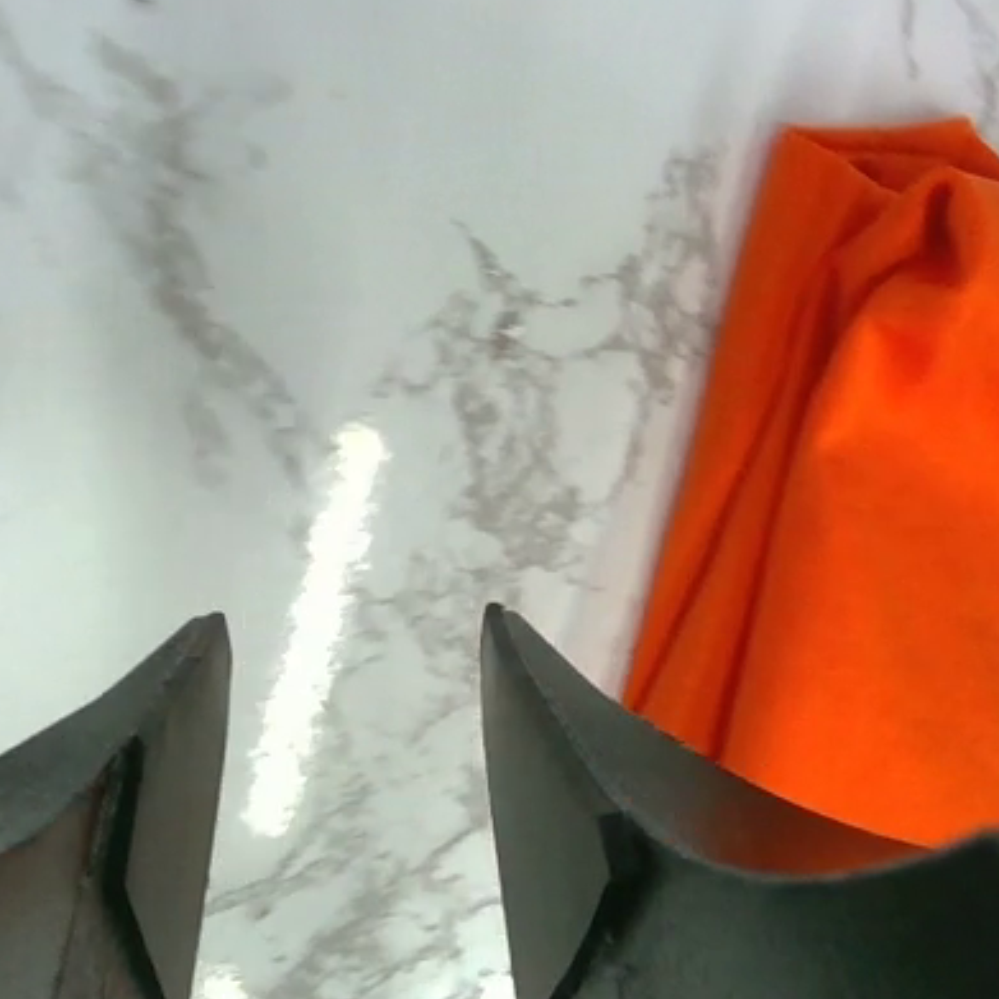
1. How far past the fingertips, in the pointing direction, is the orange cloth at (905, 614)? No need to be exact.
Counting only the direction the gripper points, the orange cloth at (905, 614) is ahead of the jaw tips by 0.04m.
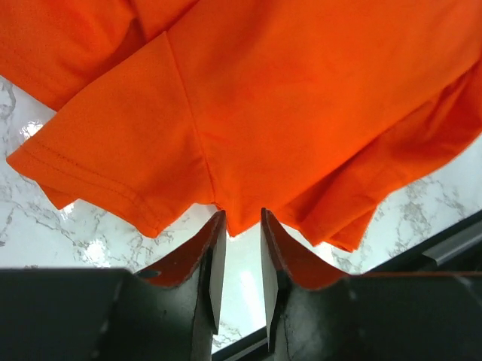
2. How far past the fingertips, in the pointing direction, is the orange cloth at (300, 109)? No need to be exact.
Counting only the direction the gripper points, the orange cloth at (300, 109) is ahead of the jaw tips by 0.09m.
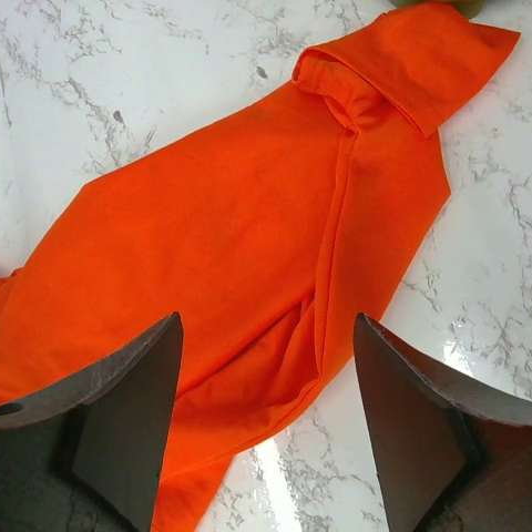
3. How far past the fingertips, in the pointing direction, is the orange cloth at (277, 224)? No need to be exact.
Counting only the direction the gripper points, the orange cloth at (277, 224) is ahead of the jaw tips by 0.13m.
